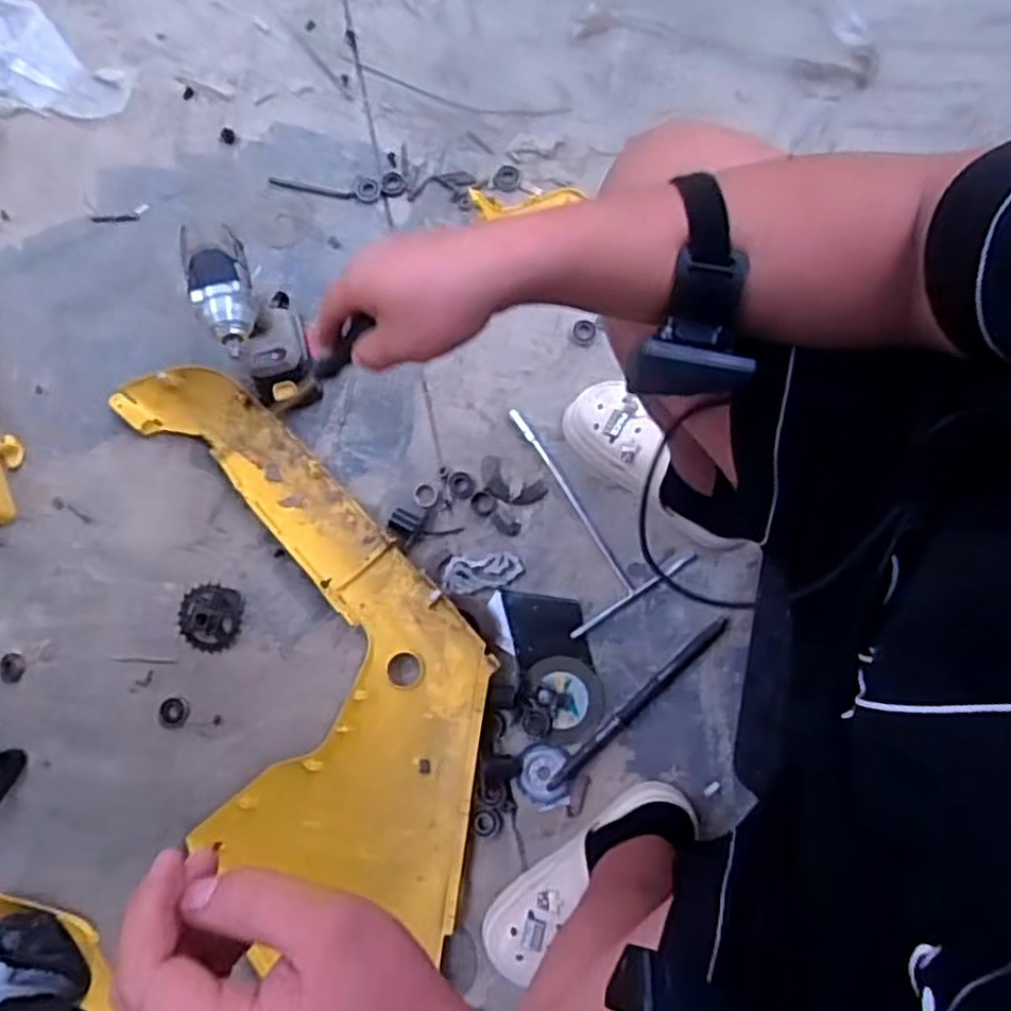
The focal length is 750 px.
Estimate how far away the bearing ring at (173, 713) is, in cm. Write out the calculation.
Endpoints: (173, 696), (173, 729)
Actual size: about 4.0 cm
Size in pixels = 729 - 696 = 33 px
Distance from the camera = focal length * actual size / size in pixels = 750 * 4.0 / 33 = 90.9 cm
